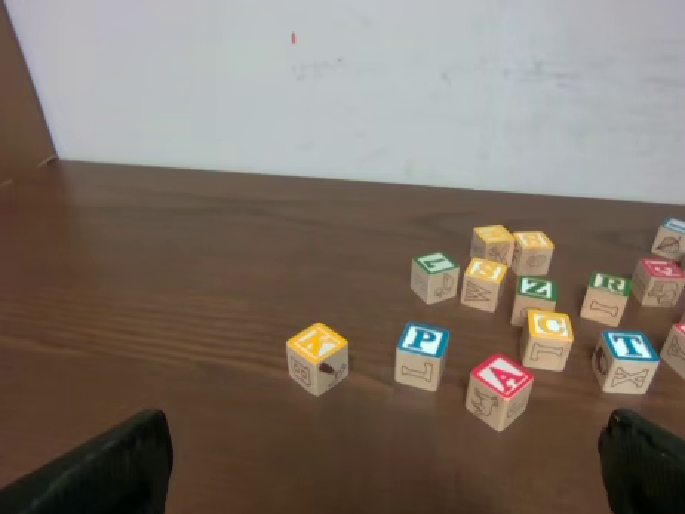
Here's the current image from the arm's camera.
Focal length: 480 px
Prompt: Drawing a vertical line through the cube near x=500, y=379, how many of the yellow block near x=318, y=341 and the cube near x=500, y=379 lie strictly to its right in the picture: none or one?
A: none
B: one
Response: A: none

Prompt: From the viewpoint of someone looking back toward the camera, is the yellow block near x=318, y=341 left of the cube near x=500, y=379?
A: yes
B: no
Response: B: no

